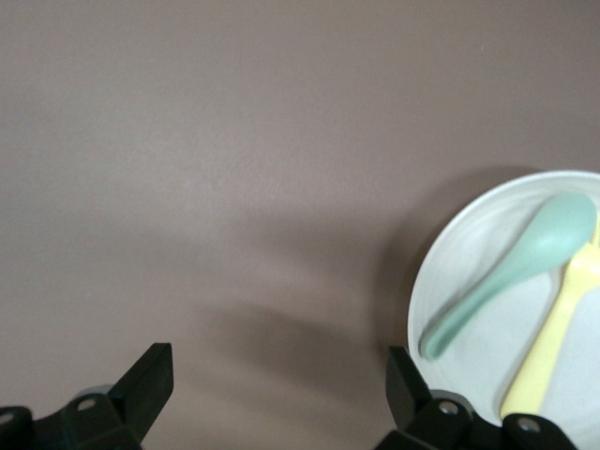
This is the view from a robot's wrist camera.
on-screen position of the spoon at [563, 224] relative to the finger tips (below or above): above
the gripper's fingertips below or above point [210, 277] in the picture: below
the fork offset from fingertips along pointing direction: 84 mm
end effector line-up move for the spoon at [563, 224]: right: 180 mm; up: 59 mm
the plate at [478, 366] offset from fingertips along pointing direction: 91 mm
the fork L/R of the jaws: right
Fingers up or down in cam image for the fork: down
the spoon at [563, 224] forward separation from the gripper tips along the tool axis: 76 mm
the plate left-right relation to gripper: right
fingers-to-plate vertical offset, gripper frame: down: 44 mm
